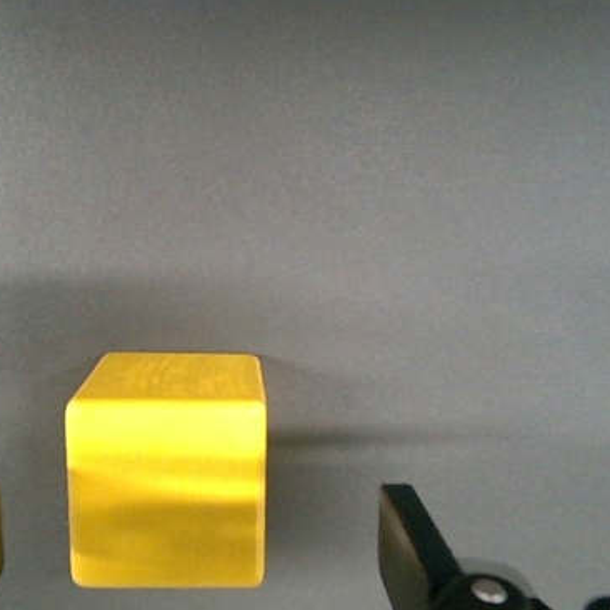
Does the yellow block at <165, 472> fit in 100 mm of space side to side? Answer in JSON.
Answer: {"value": true}
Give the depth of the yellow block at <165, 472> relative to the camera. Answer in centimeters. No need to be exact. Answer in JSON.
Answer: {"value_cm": 15}
